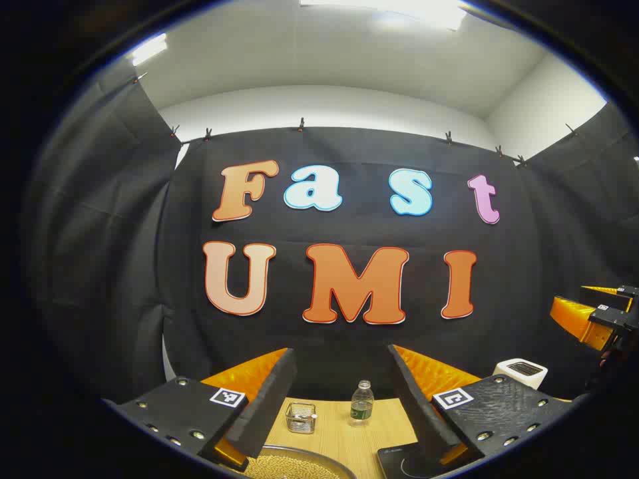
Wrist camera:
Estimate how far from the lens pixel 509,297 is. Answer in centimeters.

44.7 cm

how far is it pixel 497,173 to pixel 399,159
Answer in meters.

0.436 m

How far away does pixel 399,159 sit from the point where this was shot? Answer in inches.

27.5 in

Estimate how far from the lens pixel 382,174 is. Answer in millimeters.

686 mm

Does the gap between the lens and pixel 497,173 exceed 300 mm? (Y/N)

Y

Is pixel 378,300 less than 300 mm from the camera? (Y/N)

N

